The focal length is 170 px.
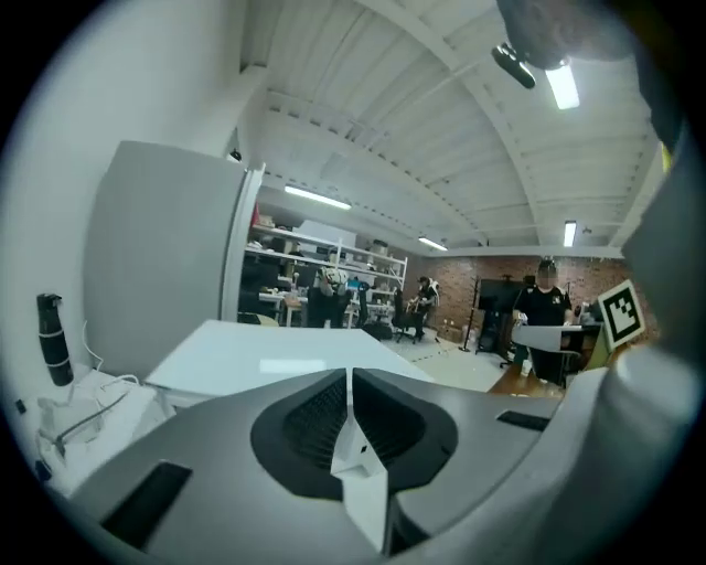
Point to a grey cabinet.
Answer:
[167,254]

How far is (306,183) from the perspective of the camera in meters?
2.965

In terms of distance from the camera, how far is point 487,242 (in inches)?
154.82

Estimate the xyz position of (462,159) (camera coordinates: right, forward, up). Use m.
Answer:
(1.421, 1.639, 1.607)

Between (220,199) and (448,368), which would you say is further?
(448,368)

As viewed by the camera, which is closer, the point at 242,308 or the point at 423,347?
the point at 242,308

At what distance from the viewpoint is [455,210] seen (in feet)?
9.654

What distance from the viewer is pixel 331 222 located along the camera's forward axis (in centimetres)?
380.1

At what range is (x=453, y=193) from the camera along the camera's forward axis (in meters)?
2.441

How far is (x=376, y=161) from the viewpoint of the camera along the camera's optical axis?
6.530 ft

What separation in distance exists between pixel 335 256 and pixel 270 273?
1351 mm

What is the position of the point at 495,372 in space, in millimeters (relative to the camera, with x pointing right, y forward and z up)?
(2587, 2261, -1628)

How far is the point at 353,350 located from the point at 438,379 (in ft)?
7.948

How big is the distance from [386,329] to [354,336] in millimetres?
2207

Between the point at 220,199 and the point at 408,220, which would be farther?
the point at 408,220

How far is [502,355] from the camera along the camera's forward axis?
9.651 feet

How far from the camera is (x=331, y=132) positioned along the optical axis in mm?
1635

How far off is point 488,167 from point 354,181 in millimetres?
2119
